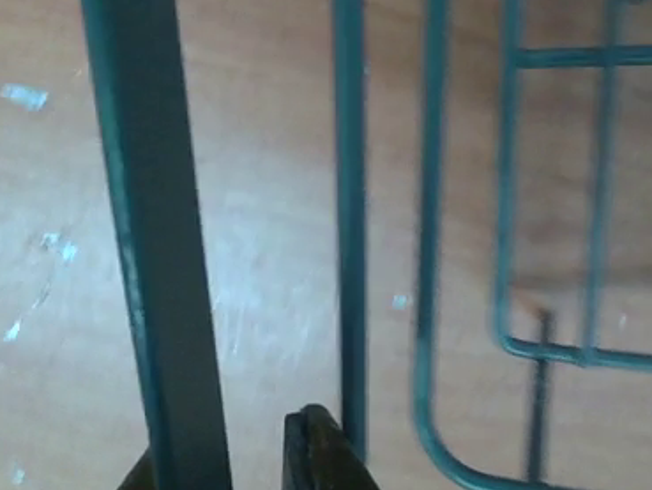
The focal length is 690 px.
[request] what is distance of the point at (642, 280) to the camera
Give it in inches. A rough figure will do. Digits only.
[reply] 6
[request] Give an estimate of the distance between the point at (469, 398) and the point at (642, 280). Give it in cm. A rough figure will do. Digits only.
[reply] 5
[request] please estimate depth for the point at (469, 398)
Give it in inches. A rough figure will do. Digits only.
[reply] 7
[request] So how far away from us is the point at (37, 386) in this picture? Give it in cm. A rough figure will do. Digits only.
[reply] 18
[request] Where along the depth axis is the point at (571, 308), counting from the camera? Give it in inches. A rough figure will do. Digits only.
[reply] 6
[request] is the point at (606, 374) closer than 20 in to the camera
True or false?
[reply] true
